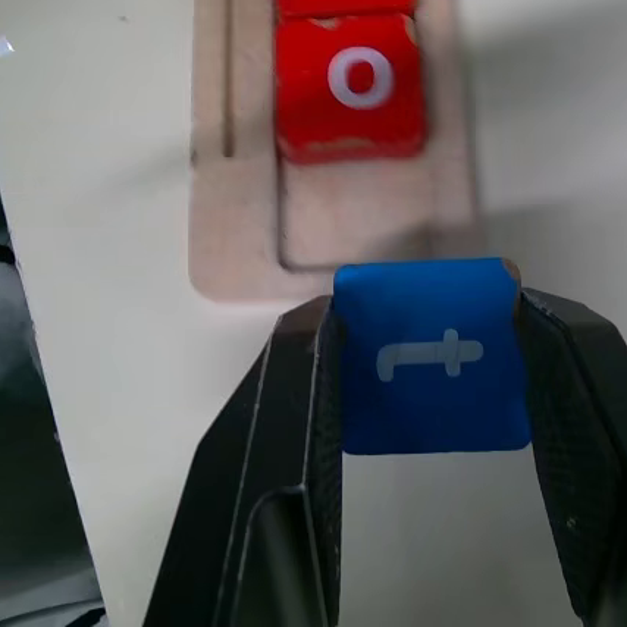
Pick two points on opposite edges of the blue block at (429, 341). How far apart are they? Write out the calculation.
Physical size ≈ 3.1 cm
Edges: (424, 262), (437, 451)
Size in the image = √((437 − 424)² + (451 − 262)²) = 189 px
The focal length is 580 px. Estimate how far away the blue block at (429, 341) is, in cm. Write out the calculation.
Depth = focal length × physical size / size in the image = 580 × 3.1 / 189 = 9.5 cm
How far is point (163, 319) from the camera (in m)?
0.127
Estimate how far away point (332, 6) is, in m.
0.130
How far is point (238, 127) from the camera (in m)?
0.132
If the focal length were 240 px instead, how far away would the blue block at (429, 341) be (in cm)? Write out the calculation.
Depth = focal length × physical size / size in the image = 240 × 3.1 / 189 = 3.9 cm
